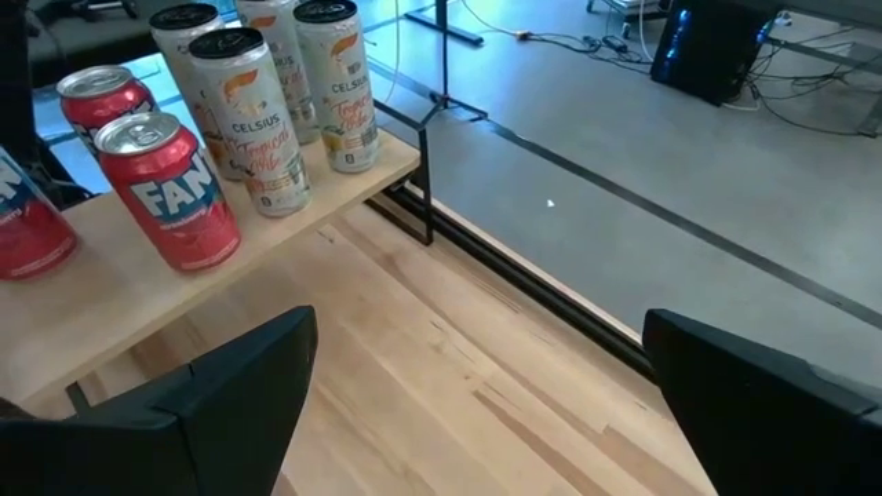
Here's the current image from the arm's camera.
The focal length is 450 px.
Q: Would a small leftward shift of the gripper, as seen by the wrist camera, take it away from or toward the red can at (x=102, y=94)?
[A] away from
[B] toward
A: [B] toward
Q: Which side border of the image, right or left, has less space between it and the silver can at (x=230, y=50)?
[A] right
[B] left
A: [B] left
